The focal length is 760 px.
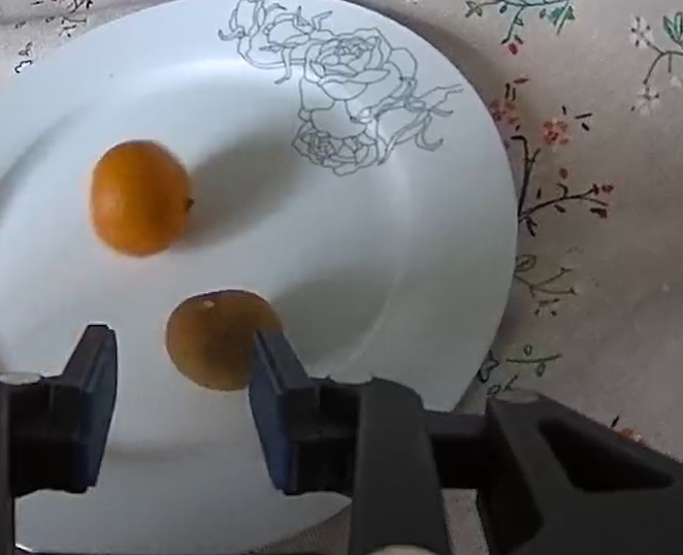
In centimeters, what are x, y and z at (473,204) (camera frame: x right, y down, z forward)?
(3.7, -1.9, 21.2)

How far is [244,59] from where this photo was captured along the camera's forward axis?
0.26 metres

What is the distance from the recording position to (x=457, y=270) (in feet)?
0.67

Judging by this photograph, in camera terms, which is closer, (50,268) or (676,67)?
(676,67)

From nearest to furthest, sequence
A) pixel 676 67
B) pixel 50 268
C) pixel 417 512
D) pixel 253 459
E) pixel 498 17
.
pixel 417 512 < pixel 253 459 < pixel 676 67 < pixel 50 268 < pixel 498 17

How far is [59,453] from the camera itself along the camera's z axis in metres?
0.09

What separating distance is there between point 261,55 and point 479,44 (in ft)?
0.25

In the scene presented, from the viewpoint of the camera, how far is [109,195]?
8.41 inches

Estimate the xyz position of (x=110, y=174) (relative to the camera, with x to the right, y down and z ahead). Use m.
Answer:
(-0.066, -0.029, 0.213)

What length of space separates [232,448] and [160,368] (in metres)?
0.04

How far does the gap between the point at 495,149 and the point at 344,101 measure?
57mm

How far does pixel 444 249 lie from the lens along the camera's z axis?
8.24 inches

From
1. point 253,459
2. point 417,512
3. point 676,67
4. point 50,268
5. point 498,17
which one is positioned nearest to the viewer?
point 417,512

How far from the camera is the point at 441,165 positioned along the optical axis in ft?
0.73

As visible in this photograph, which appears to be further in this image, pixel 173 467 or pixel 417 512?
pixel 173 467

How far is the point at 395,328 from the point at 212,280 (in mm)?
58

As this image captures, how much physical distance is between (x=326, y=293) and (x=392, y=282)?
0.061 feet

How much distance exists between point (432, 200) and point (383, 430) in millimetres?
137

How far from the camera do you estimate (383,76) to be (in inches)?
9.56

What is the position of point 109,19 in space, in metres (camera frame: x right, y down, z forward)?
(-0.093, -0.106, 0.292)

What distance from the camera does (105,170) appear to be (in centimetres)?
21.4

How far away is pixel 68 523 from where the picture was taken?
7.14 inches

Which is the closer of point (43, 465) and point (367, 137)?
point (43, 465)
